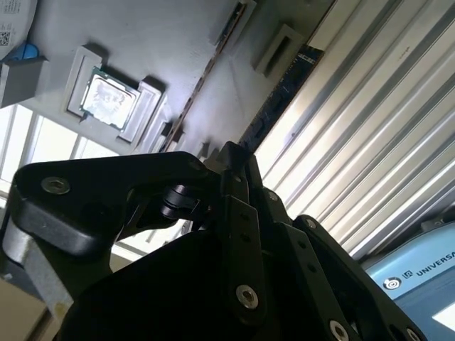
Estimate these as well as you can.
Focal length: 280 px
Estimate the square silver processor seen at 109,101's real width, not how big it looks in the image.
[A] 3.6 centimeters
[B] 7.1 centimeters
[A] 3.6 centimeters
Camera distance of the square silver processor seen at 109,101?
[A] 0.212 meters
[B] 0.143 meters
[A] 0.212 meters
